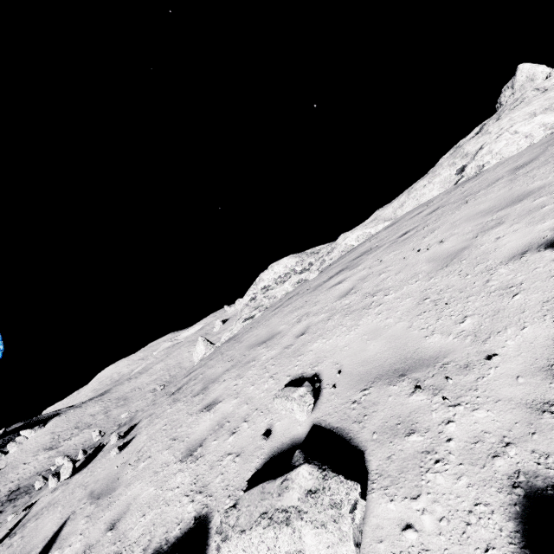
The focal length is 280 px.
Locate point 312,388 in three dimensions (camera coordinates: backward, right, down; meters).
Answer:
(-3.58, 0.45, 1.44)

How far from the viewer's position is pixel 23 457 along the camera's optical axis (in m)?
53.7

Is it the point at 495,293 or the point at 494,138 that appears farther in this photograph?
the point at 494,138

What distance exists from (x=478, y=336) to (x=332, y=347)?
212 centimetres

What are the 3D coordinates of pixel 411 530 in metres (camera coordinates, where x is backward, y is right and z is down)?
(-1.89, 0.92, 1.72)

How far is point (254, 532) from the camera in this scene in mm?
2121

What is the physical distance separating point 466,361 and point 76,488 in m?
8.19

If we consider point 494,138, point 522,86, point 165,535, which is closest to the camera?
point 165,535

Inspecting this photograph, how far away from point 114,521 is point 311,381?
3.60 m

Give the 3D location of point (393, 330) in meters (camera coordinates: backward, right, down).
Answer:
(-3.96, 1.66, 0.76)

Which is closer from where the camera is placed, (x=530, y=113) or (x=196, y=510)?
(x=196, y=510)

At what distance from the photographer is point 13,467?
52125 millimetres

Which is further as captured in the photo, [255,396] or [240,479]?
[255,396]

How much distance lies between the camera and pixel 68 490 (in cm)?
645

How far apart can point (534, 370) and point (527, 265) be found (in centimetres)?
173

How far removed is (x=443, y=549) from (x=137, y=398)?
213ft

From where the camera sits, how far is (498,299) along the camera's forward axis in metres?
3.20

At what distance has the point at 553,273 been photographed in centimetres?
303

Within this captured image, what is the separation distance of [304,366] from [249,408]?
3.64ft

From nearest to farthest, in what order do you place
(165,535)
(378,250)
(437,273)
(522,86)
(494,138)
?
(165,535) < (437,273) < (378,250) < (494,138) < (522,86)

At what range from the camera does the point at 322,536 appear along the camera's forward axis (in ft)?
6.42

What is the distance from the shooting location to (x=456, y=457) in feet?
6.85

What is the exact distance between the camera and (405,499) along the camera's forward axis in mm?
2059
